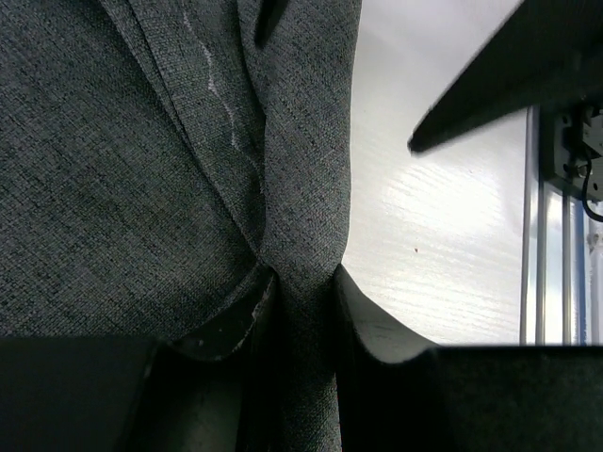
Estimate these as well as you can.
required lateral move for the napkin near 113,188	Left.
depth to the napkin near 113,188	13.0 centimetres.
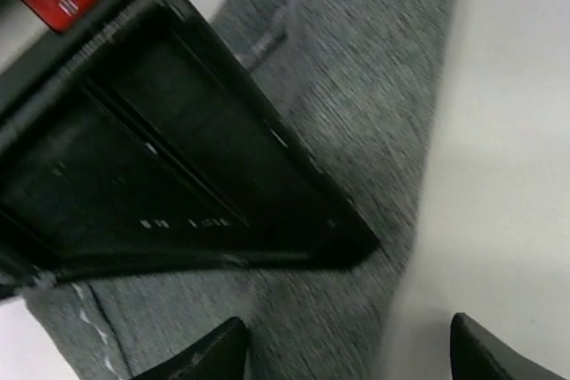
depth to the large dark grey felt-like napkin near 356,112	16.2 centimetres.
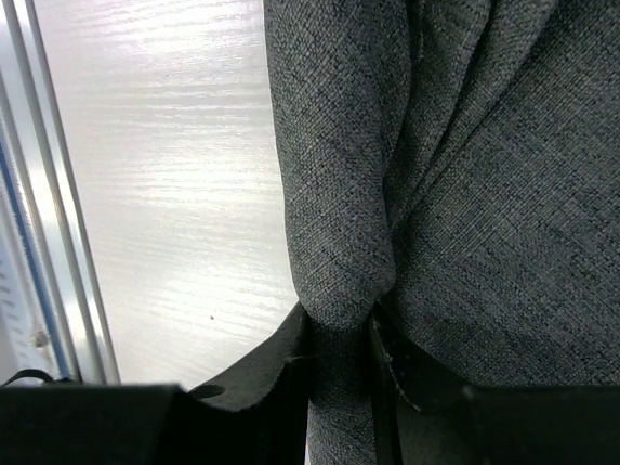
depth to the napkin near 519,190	11.5 centimetres.
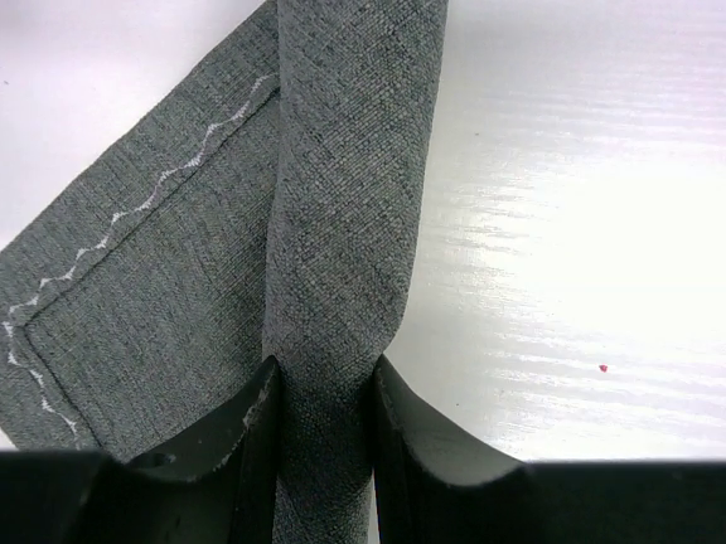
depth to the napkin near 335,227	12.3 centimetres.
